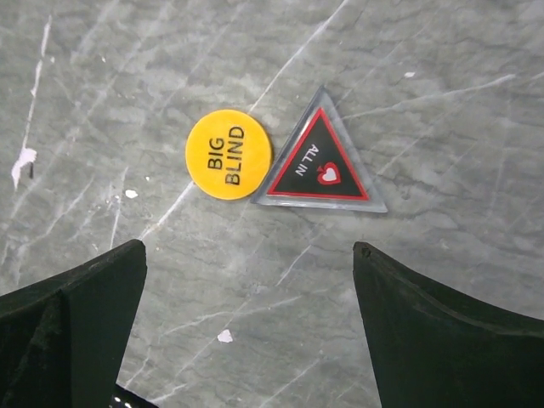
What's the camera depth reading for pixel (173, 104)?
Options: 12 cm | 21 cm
21 cm

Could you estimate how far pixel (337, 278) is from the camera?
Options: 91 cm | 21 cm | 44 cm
21 cm

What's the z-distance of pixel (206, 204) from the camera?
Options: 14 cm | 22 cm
22 cm

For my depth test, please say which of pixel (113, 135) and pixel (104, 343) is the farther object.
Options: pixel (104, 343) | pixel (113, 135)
pixel (113, 135)

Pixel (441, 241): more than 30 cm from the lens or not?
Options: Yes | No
No

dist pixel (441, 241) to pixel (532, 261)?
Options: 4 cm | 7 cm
4 cm

